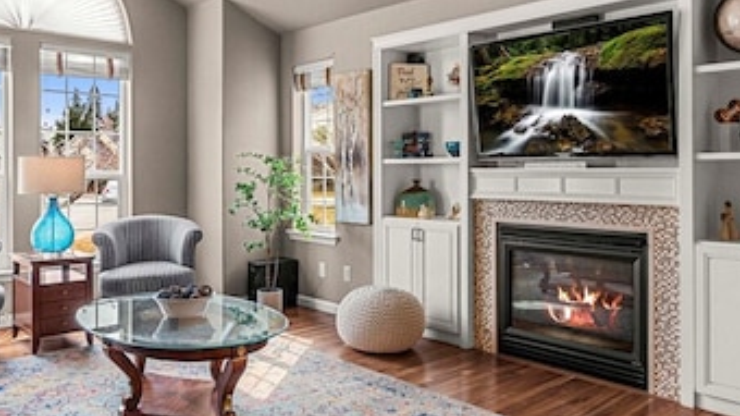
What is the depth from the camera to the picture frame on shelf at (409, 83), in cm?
510.5
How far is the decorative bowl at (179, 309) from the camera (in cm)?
341.6
